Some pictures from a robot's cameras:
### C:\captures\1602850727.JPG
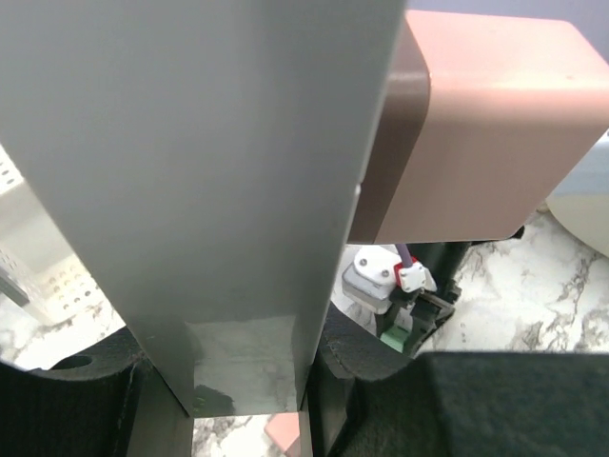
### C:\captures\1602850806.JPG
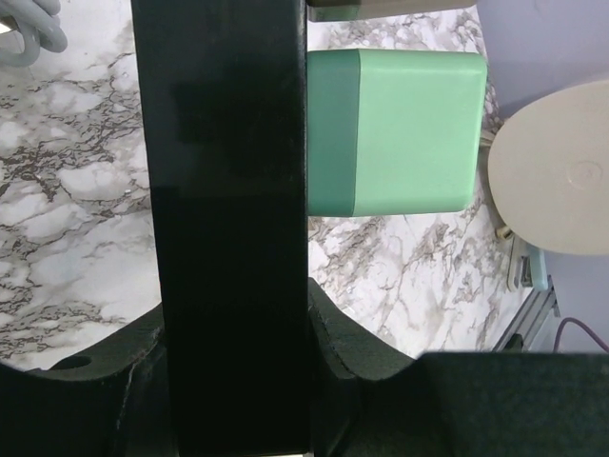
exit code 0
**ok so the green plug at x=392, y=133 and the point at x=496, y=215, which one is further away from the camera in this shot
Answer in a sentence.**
The point at x=496, y=215, it's more distant.

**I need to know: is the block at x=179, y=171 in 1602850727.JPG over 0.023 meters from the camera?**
yes

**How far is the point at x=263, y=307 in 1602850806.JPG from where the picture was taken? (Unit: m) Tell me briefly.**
Roughly 0.090 meters.

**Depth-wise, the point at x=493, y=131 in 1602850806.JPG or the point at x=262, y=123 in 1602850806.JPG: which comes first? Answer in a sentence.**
The nearer one is the point at x=262, y=123 in 1602850806.JPG.

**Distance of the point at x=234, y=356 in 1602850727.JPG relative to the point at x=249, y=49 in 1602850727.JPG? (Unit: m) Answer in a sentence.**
I'd say 0.068 meters.

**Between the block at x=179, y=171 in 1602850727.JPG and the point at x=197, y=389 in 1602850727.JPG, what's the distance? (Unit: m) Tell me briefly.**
About 0.072 meters apart.

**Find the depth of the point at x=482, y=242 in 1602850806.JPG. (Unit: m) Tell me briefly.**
0.637 meters, roughly.

